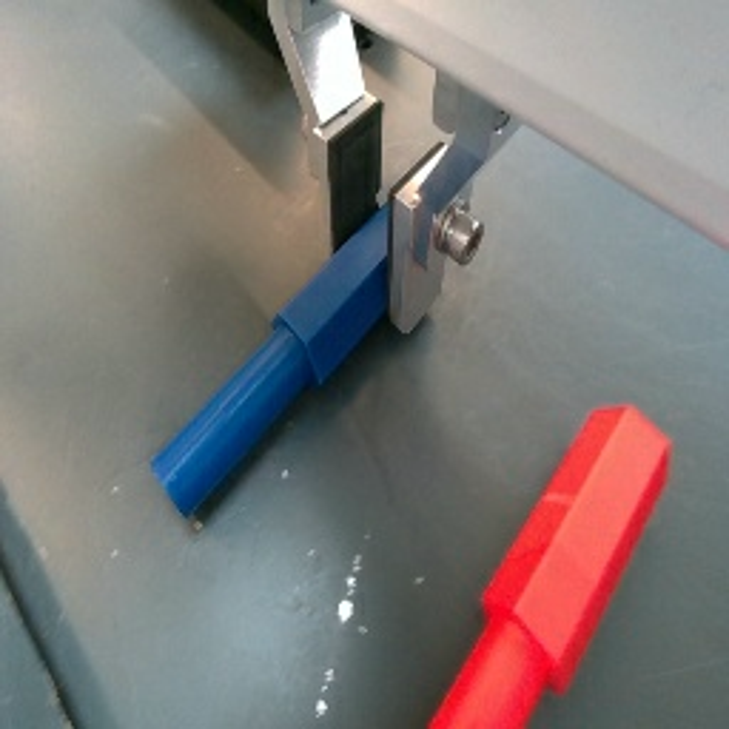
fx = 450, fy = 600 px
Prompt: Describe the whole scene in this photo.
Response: A metal gripper with dark pads on its fingers is around a blue peg with a round shaft and a thicker, flat-sided section. A similarly shaped red peg lies nearby at the lower right. The surface beneath them is dark grey with some white specks and marks.

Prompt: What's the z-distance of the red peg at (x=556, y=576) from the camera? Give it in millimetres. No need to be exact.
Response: Roughly 100 millimetres from the viewpoint.

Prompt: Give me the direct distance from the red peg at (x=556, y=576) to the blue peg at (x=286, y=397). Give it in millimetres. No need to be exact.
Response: My estimate is 76 millimetres.

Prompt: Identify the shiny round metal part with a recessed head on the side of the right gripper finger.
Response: It is a metal bolt.

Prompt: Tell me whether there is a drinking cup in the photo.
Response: No, there is no drinking cup in the photo.

